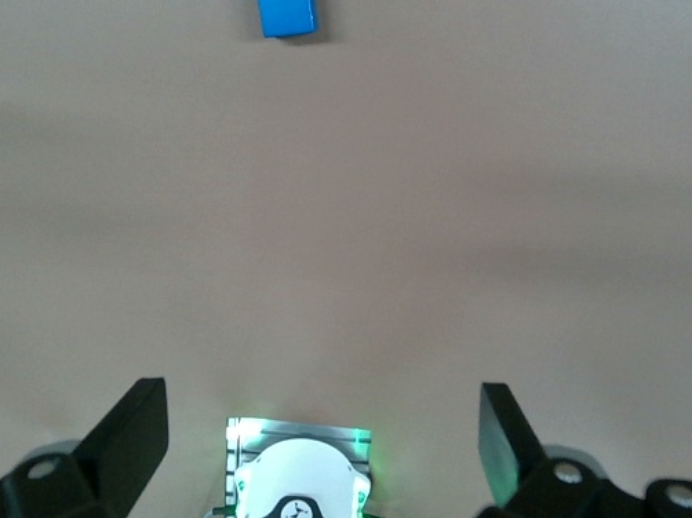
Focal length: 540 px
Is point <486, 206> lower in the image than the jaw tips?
no
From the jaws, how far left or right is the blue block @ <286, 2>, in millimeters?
left 61 millimeters
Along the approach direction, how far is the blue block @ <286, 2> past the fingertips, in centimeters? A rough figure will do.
roughly 37 centimeters
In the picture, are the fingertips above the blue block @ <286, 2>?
no
